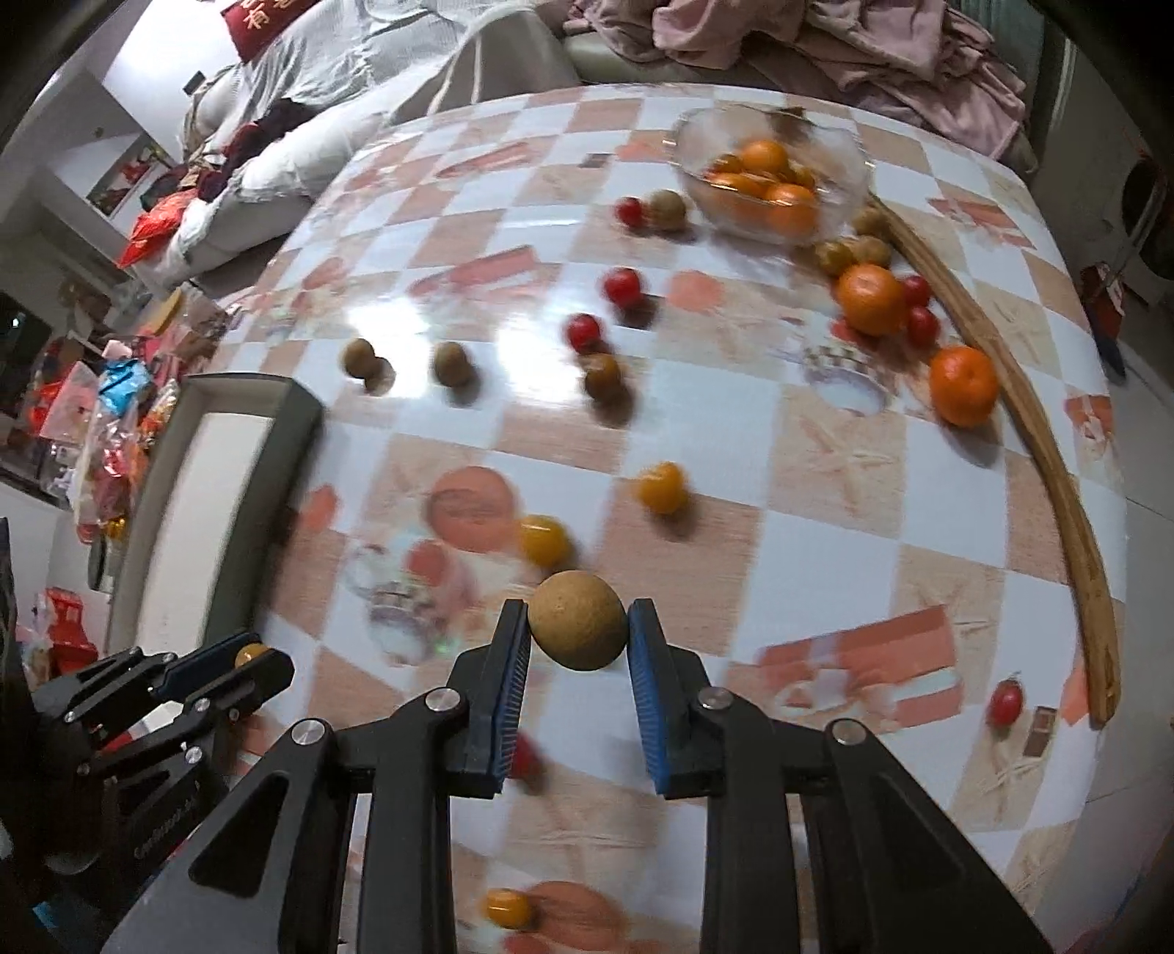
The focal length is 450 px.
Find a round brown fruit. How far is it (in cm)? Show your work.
Location: (577, 614)
Opposite edges: (541, 583), (615, 657)
Size in the image = sqrt((615 - 541)^2 + (657 - 583)^2) = 105 px
Real size ≈ 2.8 cm
Distance from the camera = focal length * real size / size in the image = 450 * 2.8 / 105 = 12.0 cm
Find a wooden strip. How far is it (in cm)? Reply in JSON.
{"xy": [907, 240], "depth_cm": 18.8}
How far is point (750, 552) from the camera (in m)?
0.177
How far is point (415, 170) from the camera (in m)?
0.356
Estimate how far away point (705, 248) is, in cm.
23.0
